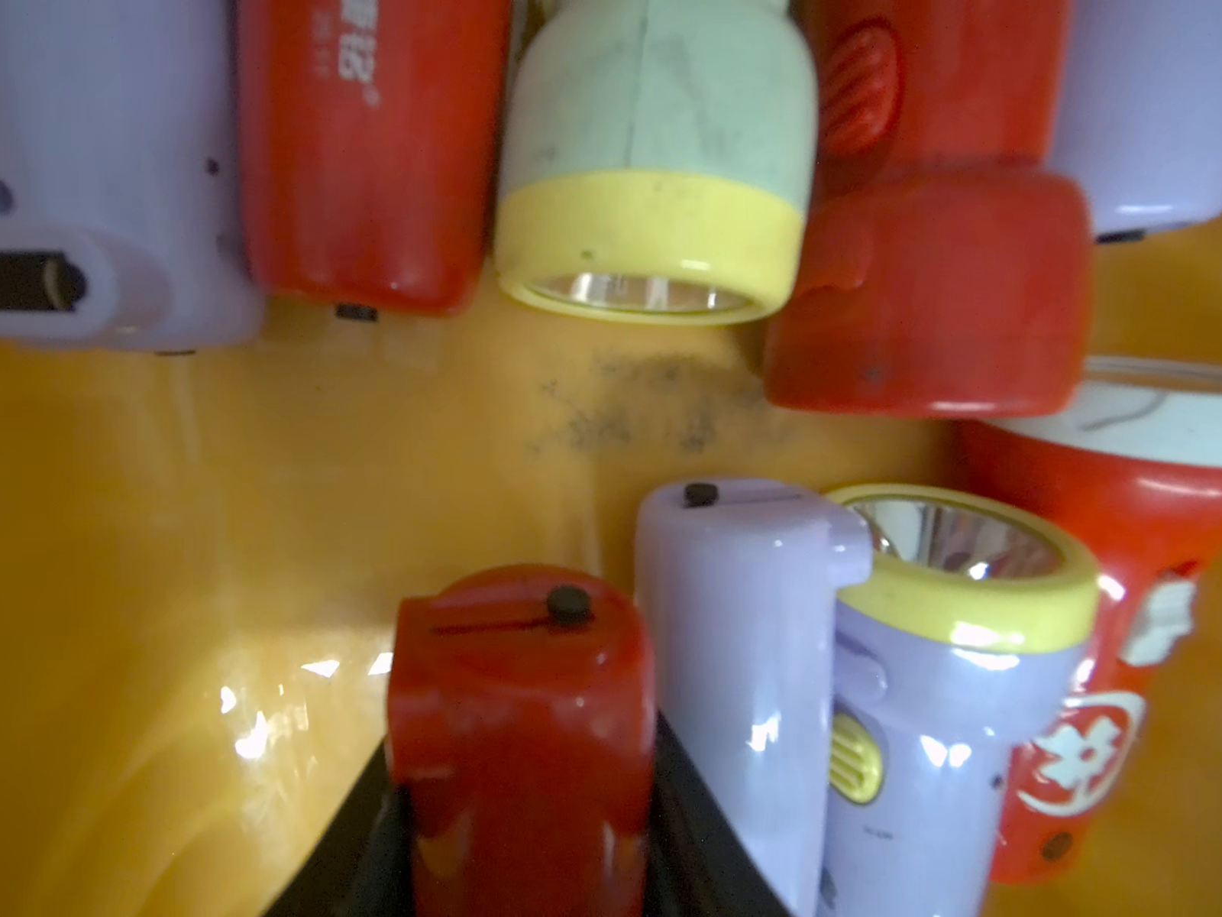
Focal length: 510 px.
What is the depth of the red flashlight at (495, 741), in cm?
6.7
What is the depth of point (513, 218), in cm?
7.1
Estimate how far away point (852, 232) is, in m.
0.080
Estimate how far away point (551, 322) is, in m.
0.105
